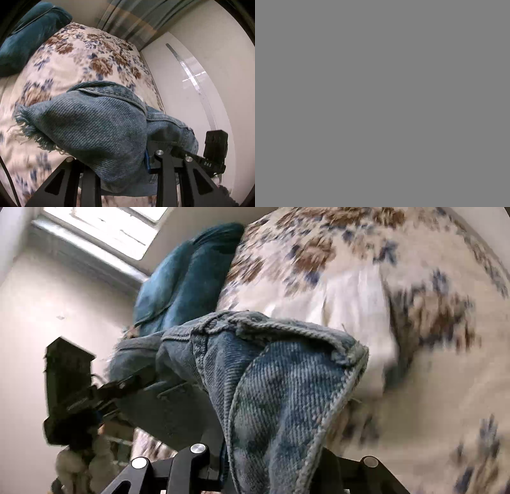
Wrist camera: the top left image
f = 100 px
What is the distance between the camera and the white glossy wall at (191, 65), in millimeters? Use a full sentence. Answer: From the viewpoint of this photo, the white glossy wall at (191, 65) is 690 mm away.
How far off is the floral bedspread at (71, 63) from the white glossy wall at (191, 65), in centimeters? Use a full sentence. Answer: As the crow flies, the white glossy wall at (191, 65) to the floral bedspread at (71, 63) is 94.3 cm.
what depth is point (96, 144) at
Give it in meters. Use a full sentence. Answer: Seen from the camera, point (96, 144) lies at a depth of 0.073 m.
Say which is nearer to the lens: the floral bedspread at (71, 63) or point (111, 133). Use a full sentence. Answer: Comparing the floral bedspread at (71, 63) and point (111, 133), the smaller distance from the camera belongs to point (111, 133).
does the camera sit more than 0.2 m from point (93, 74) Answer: yep
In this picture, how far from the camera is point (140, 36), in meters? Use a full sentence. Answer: Relative to the camera, point (140, 36) sits at a depth of 1.044 m.
